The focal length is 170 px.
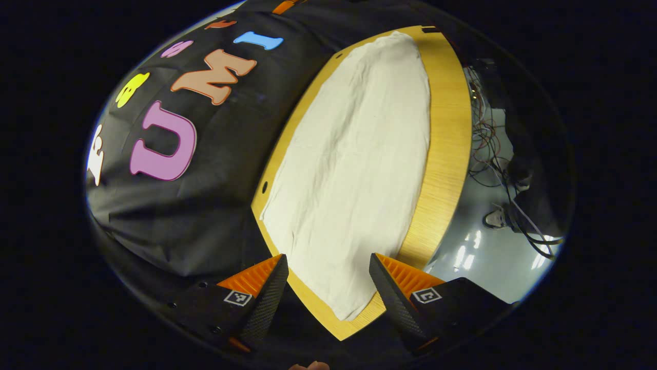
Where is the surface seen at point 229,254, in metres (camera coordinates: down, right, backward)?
(0.353, -0.462, -0.614)

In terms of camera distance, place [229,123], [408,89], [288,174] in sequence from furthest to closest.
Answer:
[229,123], [288,174], [408,89]

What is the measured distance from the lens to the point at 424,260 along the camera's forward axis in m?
0.115

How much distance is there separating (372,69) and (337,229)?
1.273 feet

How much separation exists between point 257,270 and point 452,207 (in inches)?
6.70

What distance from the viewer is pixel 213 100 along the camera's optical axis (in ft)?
1.517

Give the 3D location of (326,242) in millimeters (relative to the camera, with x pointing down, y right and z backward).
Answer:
(88, -3, -223)

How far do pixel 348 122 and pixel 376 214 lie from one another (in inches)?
7.78

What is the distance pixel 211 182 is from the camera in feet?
1.871

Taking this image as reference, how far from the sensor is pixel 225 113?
524 mm

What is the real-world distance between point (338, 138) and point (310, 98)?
1.453 ft

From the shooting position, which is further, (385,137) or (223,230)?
(223,230)

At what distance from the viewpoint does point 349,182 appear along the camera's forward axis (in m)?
0.227

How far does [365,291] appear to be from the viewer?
14.5cm

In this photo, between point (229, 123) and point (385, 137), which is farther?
point (229, 123)

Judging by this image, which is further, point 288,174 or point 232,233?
point 232,233

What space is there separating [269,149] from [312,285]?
698 mm

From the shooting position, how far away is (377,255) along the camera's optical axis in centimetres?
13.1

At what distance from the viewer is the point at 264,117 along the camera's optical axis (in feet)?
2.143

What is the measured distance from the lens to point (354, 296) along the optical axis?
0.494 ft

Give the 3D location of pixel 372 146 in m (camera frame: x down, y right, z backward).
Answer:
(-0.064, 0.060, -0.211)

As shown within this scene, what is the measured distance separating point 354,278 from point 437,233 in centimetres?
10.9

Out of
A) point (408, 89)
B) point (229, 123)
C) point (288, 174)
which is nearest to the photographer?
point (408, 89)
